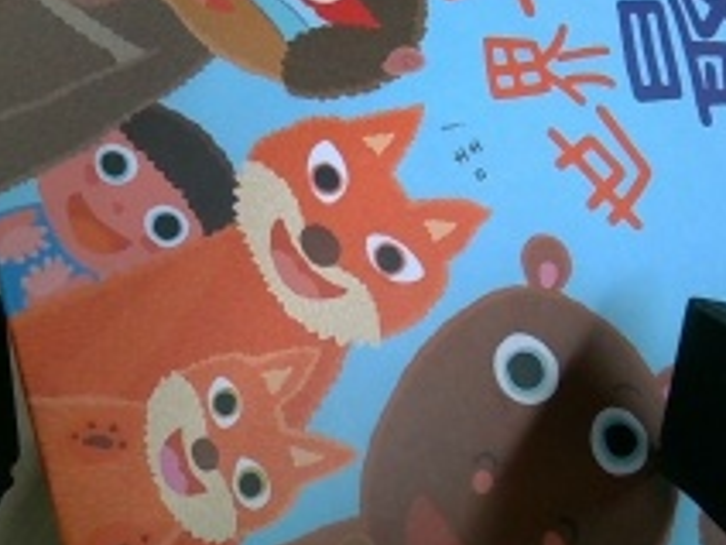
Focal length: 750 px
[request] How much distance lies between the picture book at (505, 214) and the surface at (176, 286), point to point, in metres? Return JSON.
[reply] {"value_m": 0.041}
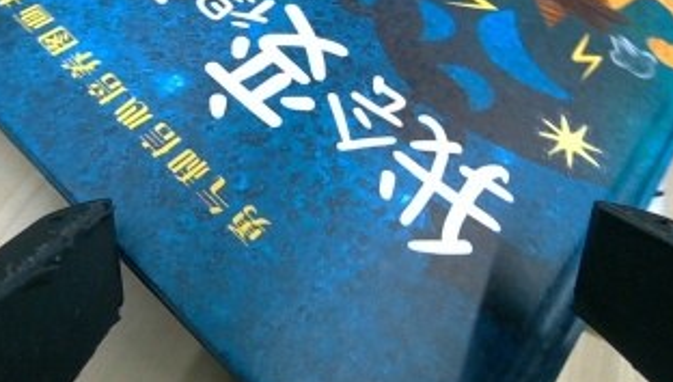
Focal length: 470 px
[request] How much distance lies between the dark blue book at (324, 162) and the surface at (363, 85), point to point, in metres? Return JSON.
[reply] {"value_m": 0.030}
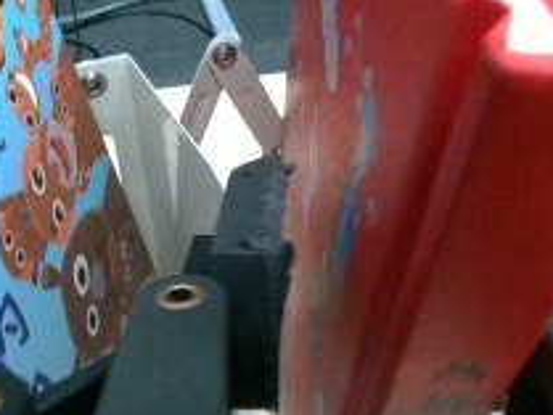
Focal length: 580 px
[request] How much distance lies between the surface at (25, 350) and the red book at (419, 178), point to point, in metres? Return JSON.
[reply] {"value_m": 0.123}
